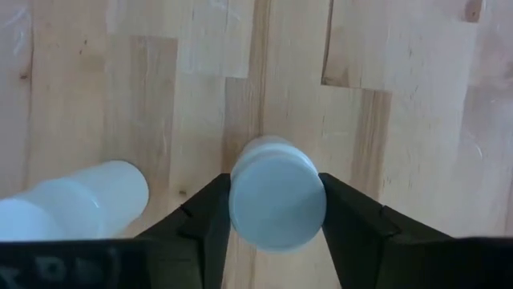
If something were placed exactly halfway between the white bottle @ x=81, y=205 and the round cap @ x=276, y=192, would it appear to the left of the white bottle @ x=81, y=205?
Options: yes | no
no
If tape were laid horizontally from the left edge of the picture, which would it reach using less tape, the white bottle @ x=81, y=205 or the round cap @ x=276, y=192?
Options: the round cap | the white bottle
the white bottle
